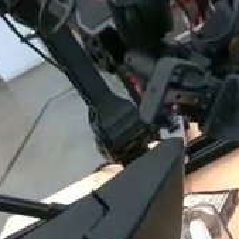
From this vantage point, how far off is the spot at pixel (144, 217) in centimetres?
7.0cm
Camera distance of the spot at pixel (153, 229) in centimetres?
7.5cm
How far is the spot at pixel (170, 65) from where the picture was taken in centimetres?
34.9cm
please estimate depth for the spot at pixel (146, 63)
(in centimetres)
45.6cm
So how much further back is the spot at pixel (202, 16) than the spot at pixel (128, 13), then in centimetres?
187.7cm
